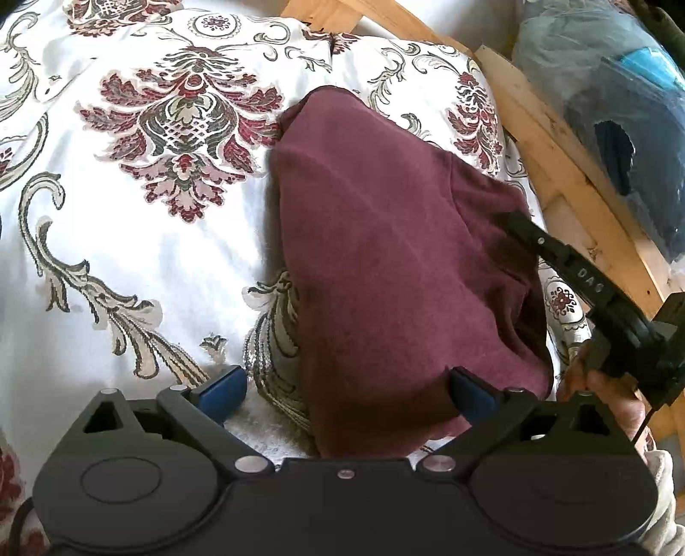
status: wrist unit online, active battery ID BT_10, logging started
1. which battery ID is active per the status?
The active battery ID is BT_10.
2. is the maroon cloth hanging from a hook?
No, it's lying on the patterned fabric.
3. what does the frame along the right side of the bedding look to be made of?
It looks like it's made of light-coloured wood.
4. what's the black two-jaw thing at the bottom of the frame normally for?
Gripping and picking up objects.
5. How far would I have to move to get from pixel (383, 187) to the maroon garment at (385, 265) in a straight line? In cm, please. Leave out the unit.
6.3
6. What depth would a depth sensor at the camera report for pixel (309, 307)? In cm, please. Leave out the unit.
16.3
